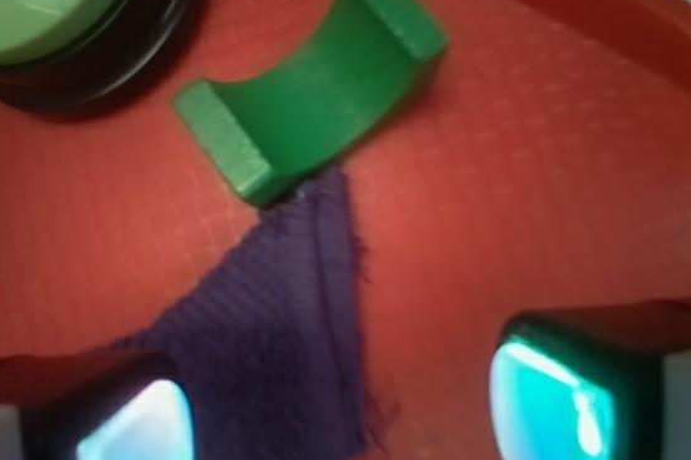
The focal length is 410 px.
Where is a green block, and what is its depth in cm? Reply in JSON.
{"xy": [319, 80], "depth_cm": 10.9}
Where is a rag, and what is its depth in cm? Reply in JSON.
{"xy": [283, 353], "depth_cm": 10.4}
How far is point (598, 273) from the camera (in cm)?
11.5
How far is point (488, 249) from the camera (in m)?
0.12
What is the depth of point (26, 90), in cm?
11.3
